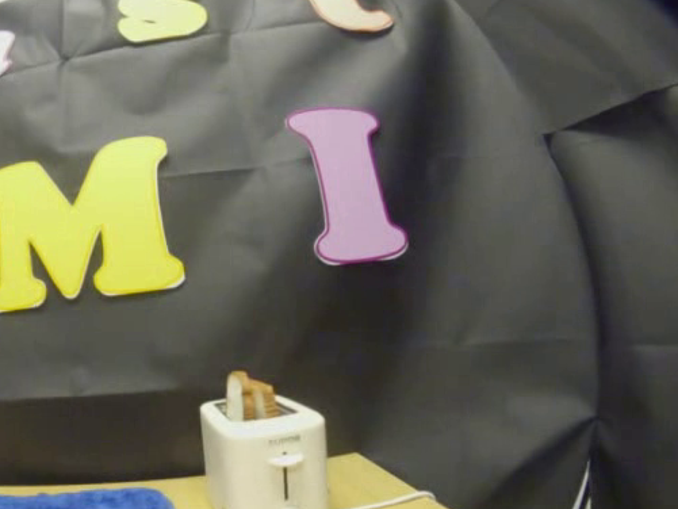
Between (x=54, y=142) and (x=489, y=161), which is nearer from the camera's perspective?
(x=54, y=142)

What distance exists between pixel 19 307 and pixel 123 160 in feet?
1.23

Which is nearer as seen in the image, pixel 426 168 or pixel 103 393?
pixel 103 393

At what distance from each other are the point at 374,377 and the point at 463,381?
0.594 feet

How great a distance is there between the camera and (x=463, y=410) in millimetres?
794

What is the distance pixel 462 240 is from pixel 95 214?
67.8cm

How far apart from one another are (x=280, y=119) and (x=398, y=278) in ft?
1.31

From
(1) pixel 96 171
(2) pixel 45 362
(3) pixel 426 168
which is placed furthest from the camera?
(3) pixel 426 168

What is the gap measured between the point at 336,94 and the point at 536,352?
0.68 m

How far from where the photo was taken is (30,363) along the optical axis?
0.63 m

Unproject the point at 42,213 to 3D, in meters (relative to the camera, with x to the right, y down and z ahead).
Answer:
(-0.529, -0.122, 0.706)

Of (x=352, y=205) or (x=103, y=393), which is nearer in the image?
(x=103, y=393)

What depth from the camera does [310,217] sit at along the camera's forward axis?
79.9 cm

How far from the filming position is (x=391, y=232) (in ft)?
2.70

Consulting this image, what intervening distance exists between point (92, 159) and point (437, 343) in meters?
0.75

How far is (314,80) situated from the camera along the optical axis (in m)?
0.89

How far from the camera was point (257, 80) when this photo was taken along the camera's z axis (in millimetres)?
875

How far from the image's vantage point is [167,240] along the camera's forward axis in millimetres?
740

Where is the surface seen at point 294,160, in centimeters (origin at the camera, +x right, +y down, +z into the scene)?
(-6.9, -19.9, 82.5)

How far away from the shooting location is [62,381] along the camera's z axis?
0.63m

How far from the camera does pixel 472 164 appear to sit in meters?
0.89

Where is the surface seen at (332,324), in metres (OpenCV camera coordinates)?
(-0.012, 0.135, 0.774)

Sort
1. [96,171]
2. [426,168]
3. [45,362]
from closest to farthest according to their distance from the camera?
[45,362], [96,171], [426,168]
